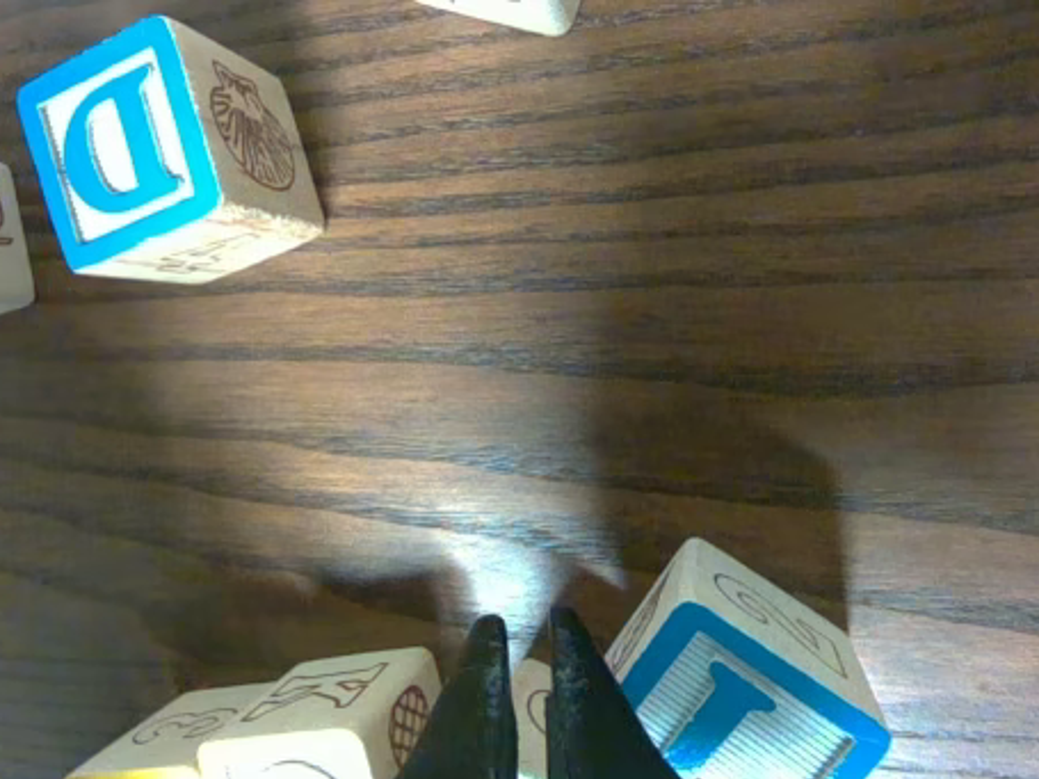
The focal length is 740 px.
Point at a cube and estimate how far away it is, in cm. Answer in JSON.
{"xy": [165, 147], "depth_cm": 10.7}
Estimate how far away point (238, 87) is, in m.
0.118
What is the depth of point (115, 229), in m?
0.111
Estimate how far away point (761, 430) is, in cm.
11.7
